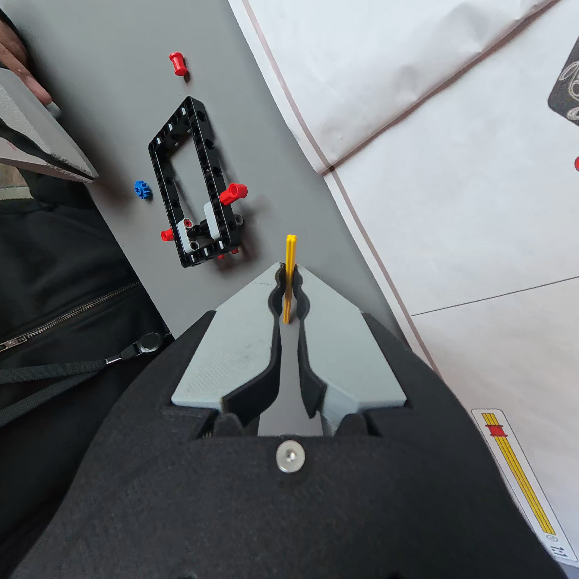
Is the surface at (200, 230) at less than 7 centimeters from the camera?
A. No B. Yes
A
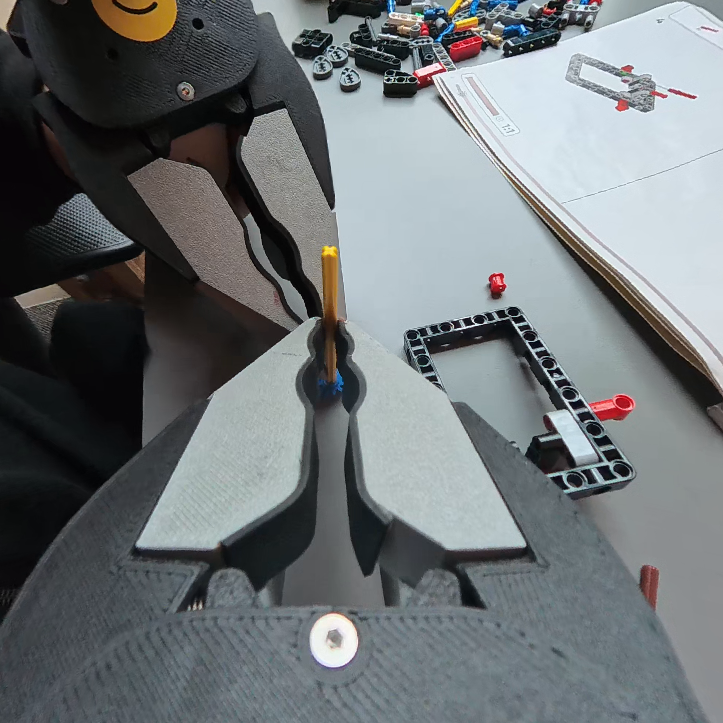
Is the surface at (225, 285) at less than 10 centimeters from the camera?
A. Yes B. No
B
